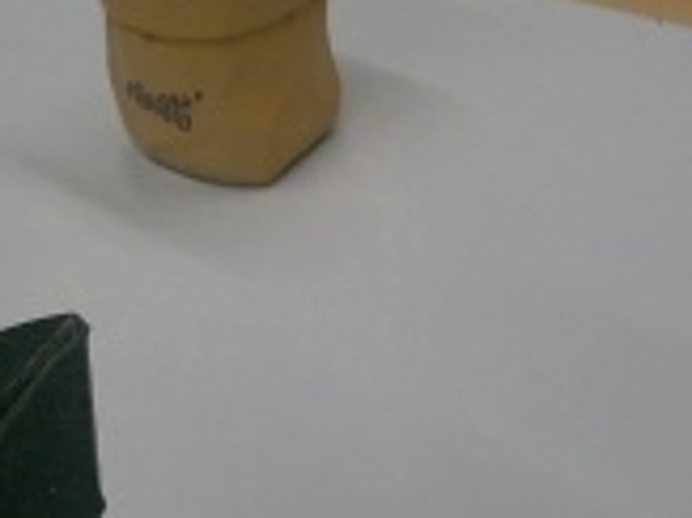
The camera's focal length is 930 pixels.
How far does the point at (x=447, y=384) lie from the point of view of this shot in centimetres? Answer in JSON.
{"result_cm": 25.5}
Can you tell if the point at (x=558, y=409) is more than 40 centimeters away from the camera? Answer in JSON.
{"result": false}
Give me the range from the camera to the point at (x=193, y=121). Use centimetres. Answer in JSON.
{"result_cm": 31.8}
